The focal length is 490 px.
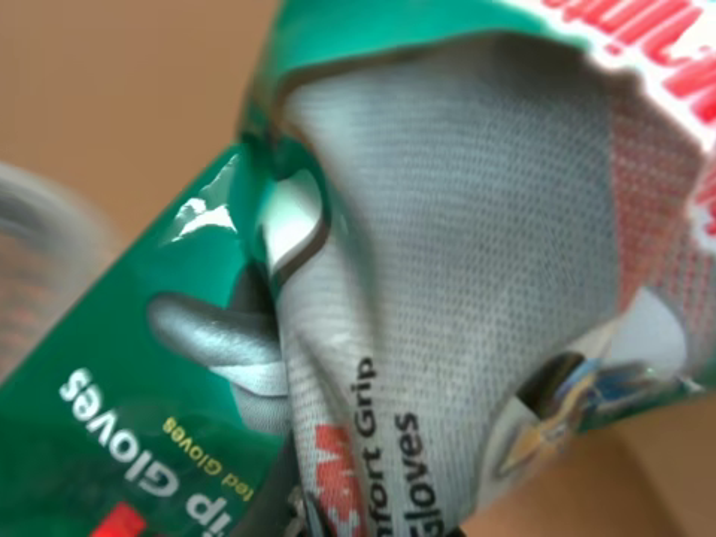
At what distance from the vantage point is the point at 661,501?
37.79 inches

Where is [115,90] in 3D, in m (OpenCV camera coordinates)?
(-0.273, -0.200, 0.537)

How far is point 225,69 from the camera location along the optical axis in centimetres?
53.7

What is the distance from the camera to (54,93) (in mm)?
531

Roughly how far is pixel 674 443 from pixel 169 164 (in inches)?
44.62

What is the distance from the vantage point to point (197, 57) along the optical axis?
1.724 ft

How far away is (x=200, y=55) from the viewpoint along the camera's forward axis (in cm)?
52.5

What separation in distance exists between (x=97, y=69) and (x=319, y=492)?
1.928ft

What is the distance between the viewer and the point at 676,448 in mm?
1032

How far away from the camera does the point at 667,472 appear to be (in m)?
1.024

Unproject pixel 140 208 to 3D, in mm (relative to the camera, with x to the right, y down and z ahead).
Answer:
(-286, -80, 632)

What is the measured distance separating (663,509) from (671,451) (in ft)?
0.465

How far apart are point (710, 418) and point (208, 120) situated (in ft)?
3.658

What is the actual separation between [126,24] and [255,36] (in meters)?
0.133

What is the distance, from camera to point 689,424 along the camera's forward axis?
103.1 cm

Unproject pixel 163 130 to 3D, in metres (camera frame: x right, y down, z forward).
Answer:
(-0.232, -0.164, 0.572)

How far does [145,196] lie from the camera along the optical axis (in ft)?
2.040
